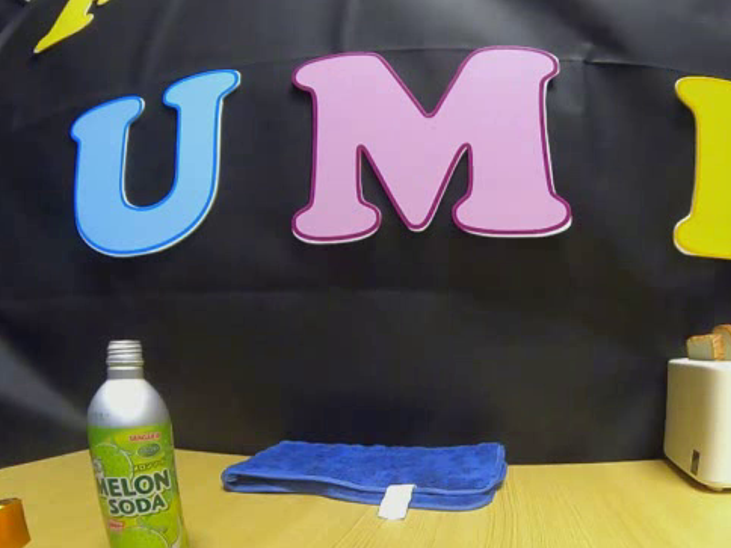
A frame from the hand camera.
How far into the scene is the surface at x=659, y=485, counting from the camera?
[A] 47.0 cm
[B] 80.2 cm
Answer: A
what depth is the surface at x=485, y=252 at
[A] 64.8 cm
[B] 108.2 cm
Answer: A
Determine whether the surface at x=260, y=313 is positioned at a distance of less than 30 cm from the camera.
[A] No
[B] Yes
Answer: A
